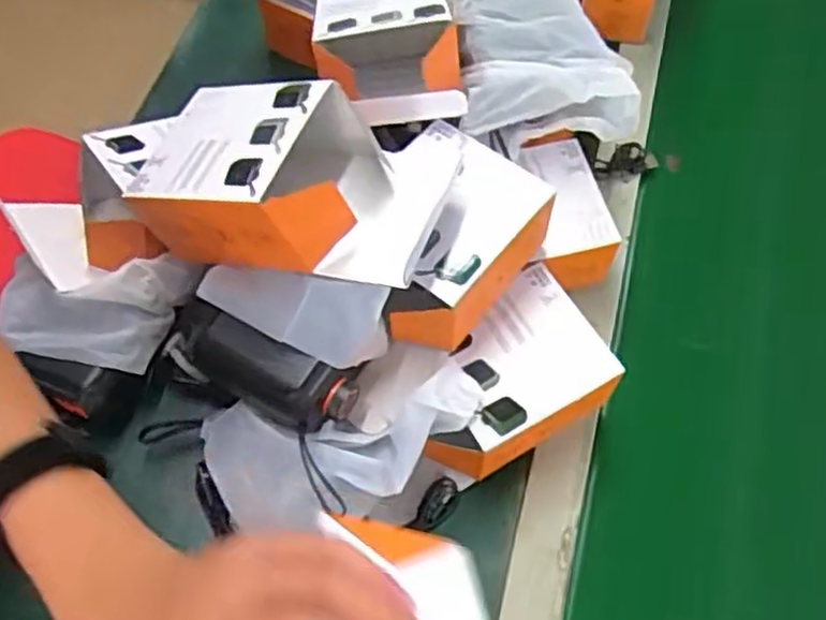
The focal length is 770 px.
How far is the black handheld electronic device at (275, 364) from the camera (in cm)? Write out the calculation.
Endpoints: (174, 327), (354, 404)
Real size: about 11.9 cm
Size in the image = sqrt((354 - 174)^2 + (404 - 327)^2) = 196 px
Depth = focal length * real size / size in the image = 770 * 11.9 / 196 = 46.8 cm
